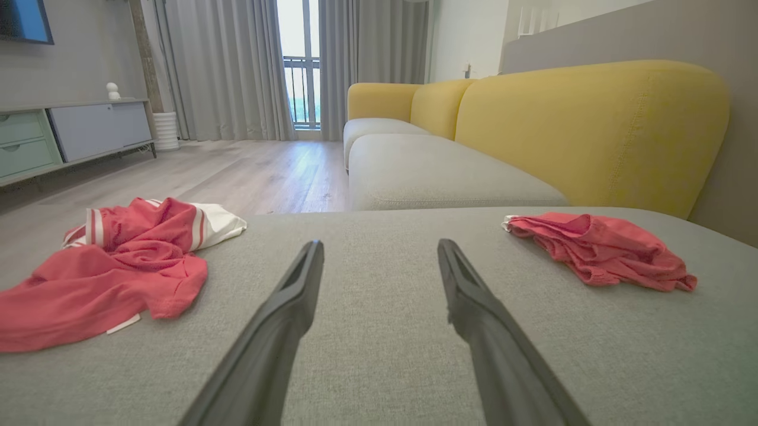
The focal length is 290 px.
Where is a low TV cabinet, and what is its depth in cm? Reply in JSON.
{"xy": [71, 129], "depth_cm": 168.3}
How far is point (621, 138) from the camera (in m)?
0.663
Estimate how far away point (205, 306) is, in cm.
26.1
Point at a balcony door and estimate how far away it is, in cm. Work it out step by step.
Position in the image: (302, 60)
Opposite edges: (284, 65), (320, 64)
Size in pixels = √((320 - 284)² + (65 - 64)²) = 36 px
Physical size ≈ 43.6 cm
Depth = focal length · physical size / size in pixels = 290 · 43.6 / 36 = 351.2 cm
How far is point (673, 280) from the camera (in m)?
0.297
